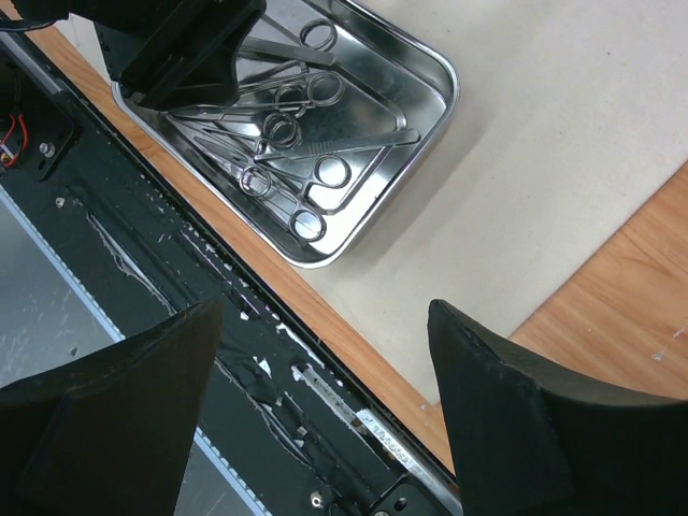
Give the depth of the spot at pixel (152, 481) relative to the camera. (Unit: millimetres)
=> 96 millimetres
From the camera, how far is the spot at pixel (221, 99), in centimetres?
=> 29.5 centimetres
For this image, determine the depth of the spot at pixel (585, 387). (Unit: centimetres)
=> 7.3 centimetres
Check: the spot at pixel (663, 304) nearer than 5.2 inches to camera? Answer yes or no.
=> no
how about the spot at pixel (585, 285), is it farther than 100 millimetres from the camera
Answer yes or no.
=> yes
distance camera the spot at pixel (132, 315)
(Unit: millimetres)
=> 367 millimetres
